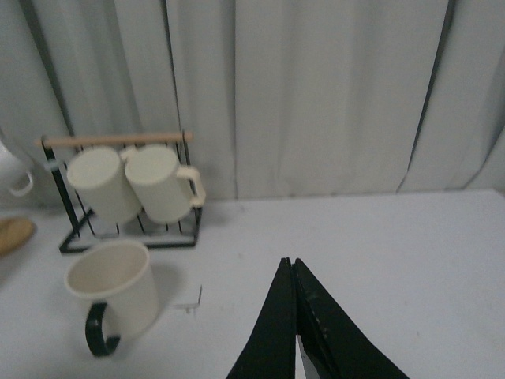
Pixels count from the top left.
what length is the cup at column 109, row 280
Answer in a sentence. Answer: The maximum extent of the cup at column 109, row 280 is roughly 12.1 centimeters.
Ignore everything else; how wide is the small white mug at column 95, row 173? Answer in a sentence. Answer: In reality, the small white mug at column 95, row 173 is 6.8 centimeters wide.
wondering how long the small white mug at column 95, row 173 is
Answer in a sentence. Answer: A ruler laid along the small white mug at column 95, row 173 would read about 11.8 centimeters.
